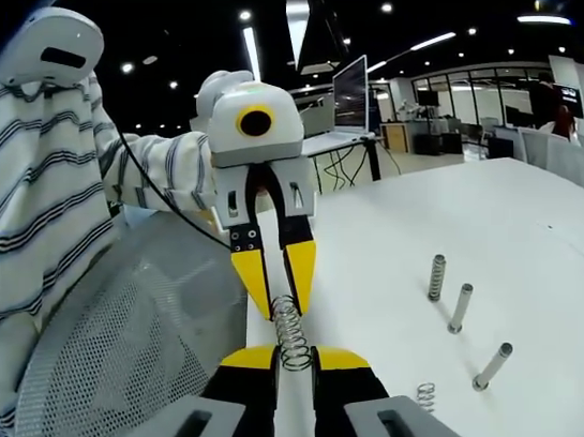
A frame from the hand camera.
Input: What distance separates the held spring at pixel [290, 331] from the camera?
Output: From where the picture was taken, the held spring at pixel [290, 331] is about 12.6 centimetres away.
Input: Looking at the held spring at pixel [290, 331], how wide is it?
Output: The width across the held spring at pixel [290, 331] works out to 1.5 centimetres.
